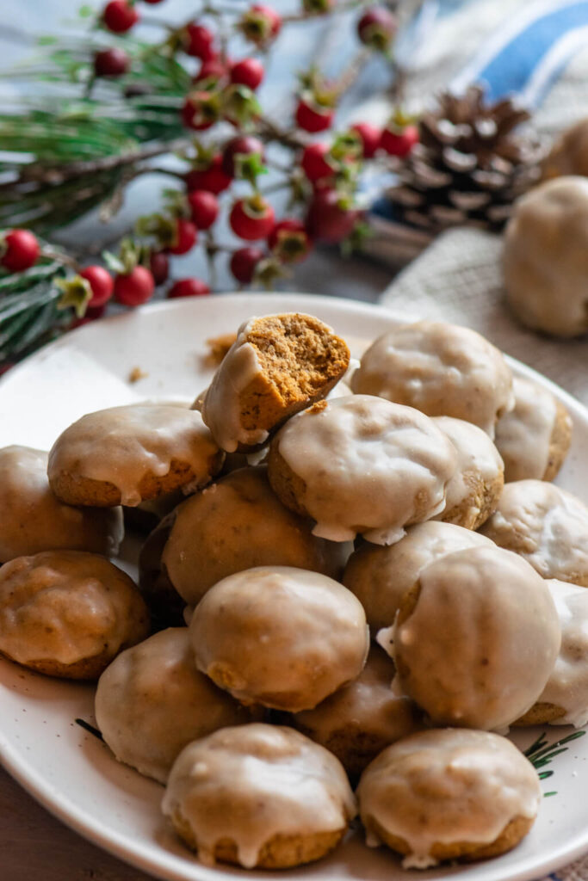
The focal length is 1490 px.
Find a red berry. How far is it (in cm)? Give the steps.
Pixel: (330, 218)
Endpoints: (319, 191), (339, 241)
Size in pixels = √((339 − 319)² + (241 − 191)²) = 54 px
Actual size ≈ 2.0 cm
Depth = focal length × actual size / size in pixels = 1490 × 2.0 / 54 = 55.2 cm
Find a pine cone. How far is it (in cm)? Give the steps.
Pixel: (466, 165)
Endpoints: (411, 223), (520, 108)
Size in pixels = √((520 − 411)² + (223 − 108)²) = 158 px
Actual size ≈ 6.5 cm
Depth = focal length × actual size / size in pixels = 1490 × 6.5 / 158 = 61.3 cm
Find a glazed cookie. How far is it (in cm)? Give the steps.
Pixel: (259, 797)
Endpoints: (166, 791), (355, 806)
Size in pixels = √((355 − 166)² + (806 − 791)²) = 190 px
Actual size ≈ 4.5 cm
Depth = focal length × actual size / size in pixels = 1490 × 4.5 / 190 = 35.3 cm
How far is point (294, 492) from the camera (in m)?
0.39
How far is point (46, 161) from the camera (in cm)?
55.5
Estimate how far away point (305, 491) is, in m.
0.39
